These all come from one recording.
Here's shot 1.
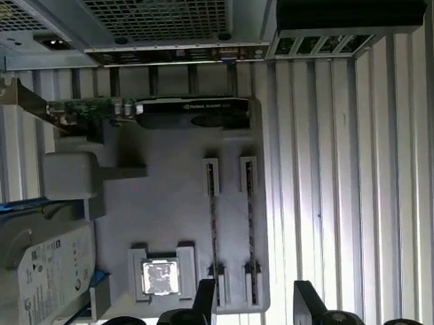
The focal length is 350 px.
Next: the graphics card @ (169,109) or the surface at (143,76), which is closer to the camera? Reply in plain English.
The graphics card @ (169,109) is closer to the camera.
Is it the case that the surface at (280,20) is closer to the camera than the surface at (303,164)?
yes
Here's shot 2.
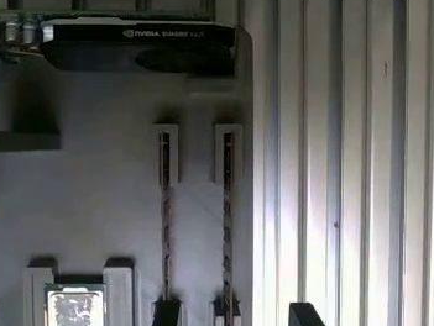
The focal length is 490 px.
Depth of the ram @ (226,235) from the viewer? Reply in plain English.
Roughly 0.298 m.
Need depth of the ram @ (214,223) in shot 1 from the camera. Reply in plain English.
Approximately 0.344 m.
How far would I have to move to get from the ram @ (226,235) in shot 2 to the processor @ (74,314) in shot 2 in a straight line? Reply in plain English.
I'd say 0.102 m.
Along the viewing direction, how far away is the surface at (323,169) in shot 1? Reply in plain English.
0.348 m.
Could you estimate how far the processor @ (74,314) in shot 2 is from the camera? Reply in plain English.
0.286 m, roughly.
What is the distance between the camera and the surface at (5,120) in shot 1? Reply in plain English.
0.362 m, roughly.
